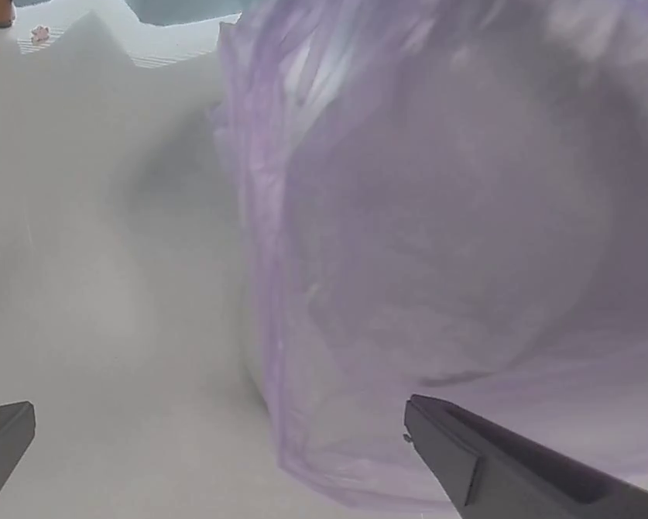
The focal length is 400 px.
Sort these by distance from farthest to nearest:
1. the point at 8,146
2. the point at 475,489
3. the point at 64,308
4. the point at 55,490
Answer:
1. the point at 8,146
2. the point at 64,308
3. the point at 55,490
4. the point at 475,489

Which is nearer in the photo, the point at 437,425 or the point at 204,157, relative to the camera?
the point at 437,425

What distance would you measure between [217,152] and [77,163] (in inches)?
4.75

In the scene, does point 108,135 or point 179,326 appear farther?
point 108,135

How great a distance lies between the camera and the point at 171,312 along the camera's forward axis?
24.4 centimetres

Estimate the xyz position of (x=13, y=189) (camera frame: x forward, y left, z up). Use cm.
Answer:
(22.8, 22.1, 4.7)

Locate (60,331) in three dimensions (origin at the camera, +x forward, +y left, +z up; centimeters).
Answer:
(20.3, 15.2, -4.7)

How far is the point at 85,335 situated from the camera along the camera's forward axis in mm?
210

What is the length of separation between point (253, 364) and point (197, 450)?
6.6cm

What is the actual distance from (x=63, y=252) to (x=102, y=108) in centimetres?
15.5

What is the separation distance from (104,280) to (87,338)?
1.65 inches

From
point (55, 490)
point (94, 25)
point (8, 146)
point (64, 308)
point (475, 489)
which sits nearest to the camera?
point (475, 489)

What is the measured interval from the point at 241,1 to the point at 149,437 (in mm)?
482

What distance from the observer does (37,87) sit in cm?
28.1

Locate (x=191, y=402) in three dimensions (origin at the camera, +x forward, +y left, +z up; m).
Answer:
(0.222, 0.074, -0.086)

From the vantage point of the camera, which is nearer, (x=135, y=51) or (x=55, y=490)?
(x=55, y=490)

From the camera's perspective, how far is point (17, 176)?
0.23 metres

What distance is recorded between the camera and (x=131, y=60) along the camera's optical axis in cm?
34.9

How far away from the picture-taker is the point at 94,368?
20.3cm

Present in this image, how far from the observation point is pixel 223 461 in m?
0.21

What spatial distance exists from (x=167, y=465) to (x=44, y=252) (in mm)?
155

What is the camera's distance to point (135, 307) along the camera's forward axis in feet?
0.77

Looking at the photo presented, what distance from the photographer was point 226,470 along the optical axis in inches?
8.31
